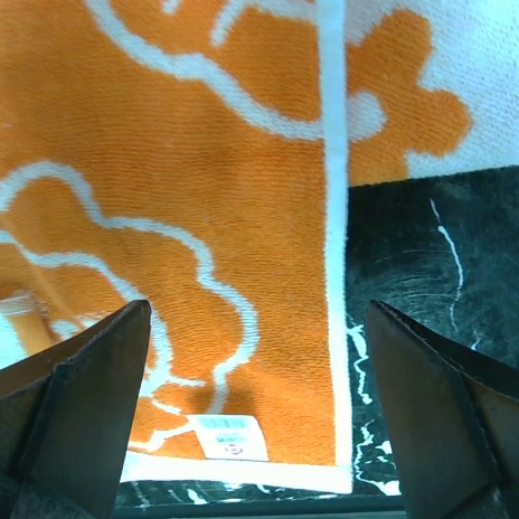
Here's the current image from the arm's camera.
**Question:** How far forward must the end effector still travel before its fingertips come level with the towel at [114, 143]? No need to be exact. Reply in plain English.
**Answer:** Around 3 centimeters forward.

**Question:** Is the small label within a radius of 20 centimeters around the gripper fingertips? Write 1 for yes and 0 for no.
**Answer:** 1

**Question:** On which side, left or right, of the fingers is the towel at [114, 143]? Reply in plain English.
**Answer:** Left, no doubt.

